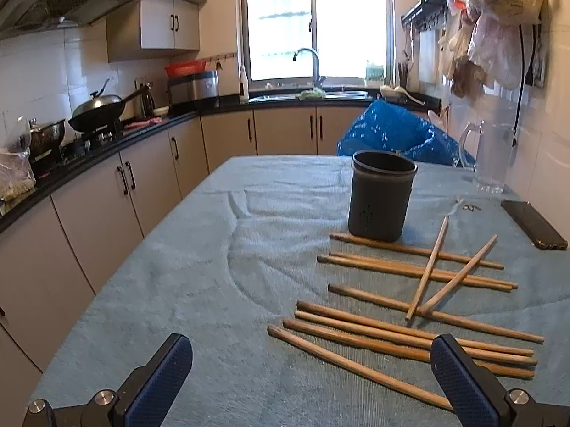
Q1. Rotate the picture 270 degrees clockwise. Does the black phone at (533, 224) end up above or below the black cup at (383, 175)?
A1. above

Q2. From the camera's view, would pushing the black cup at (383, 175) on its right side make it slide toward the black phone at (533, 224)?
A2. no

